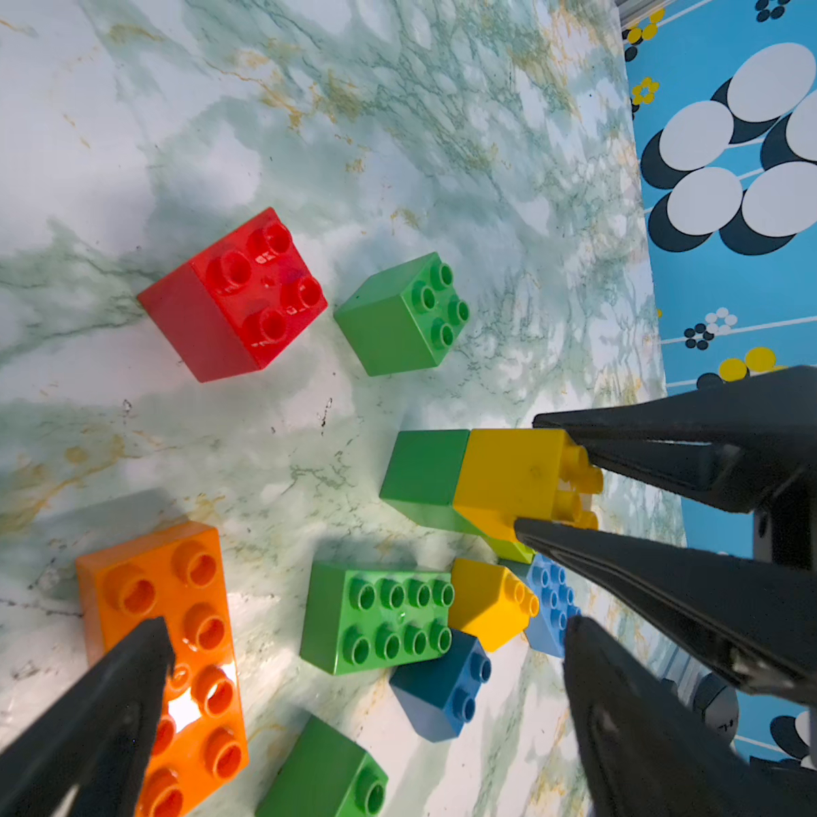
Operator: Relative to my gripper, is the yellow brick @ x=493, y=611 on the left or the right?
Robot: right
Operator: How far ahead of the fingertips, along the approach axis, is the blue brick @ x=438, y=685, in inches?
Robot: 2.0
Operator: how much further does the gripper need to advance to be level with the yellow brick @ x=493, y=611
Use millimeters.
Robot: 82
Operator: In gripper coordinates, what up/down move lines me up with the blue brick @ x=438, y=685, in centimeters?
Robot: down: 9.8
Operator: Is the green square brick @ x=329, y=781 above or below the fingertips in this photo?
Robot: below
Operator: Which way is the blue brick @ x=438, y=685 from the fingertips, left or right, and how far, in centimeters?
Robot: right: 3.3
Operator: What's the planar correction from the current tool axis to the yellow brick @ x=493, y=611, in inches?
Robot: right: 2.5; down: 3.7
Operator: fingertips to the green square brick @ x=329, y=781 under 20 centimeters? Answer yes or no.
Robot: yes
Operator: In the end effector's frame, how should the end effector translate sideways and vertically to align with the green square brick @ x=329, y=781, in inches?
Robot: left: 0.3; down: 3.3
